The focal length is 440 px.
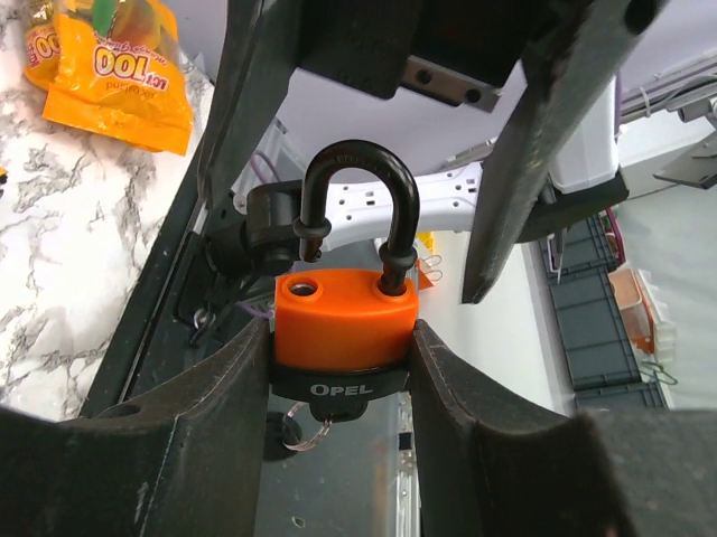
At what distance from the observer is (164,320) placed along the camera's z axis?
44.9cm

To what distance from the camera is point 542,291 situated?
2353mm

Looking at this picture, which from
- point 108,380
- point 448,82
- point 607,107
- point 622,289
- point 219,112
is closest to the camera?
point 219,112

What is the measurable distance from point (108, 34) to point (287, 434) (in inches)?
18.17

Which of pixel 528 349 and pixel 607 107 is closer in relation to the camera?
pixel 607 107

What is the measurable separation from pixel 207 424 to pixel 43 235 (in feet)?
1.269

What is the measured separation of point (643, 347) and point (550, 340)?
412 millimetres

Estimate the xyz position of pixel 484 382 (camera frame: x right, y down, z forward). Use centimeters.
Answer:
(2.6, 2.3, 9.1)

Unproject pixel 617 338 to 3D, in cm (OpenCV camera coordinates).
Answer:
(121.7, 30.7, 206.7)

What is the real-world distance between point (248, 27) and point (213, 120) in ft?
0.081

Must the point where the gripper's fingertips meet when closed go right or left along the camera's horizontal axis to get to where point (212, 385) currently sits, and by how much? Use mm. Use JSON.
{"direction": "left", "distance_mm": 24}

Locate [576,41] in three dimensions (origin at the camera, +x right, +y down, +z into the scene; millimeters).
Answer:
(53, -57, 107)

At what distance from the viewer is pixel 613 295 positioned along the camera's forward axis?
2.167 m

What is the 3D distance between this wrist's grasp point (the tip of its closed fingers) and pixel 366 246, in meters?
0.739

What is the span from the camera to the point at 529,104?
0.119 m

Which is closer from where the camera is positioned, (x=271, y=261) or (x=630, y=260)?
(x=271, y=261)

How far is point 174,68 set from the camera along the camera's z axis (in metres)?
0.451

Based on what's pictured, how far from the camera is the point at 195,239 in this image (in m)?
0.514

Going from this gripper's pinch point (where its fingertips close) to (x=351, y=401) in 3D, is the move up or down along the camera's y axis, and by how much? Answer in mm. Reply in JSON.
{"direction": "down", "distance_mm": 20}

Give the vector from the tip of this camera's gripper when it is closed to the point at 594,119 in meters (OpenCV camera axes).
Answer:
(0.176, -0.131, 0.167)

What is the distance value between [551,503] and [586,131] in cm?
34.4

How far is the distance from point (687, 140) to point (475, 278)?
10.478 feet

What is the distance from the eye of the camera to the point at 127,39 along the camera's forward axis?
418mm

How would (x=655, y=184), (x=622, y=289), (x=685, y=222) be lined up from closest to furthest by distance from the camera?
(x=622, y=289) → (x=685, y=222) → (x=655, y=184)

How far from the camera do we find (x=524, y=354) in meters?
2.213

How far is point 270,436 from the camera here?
0.520m

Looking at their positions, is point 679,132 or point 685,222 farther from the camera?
point 679,132
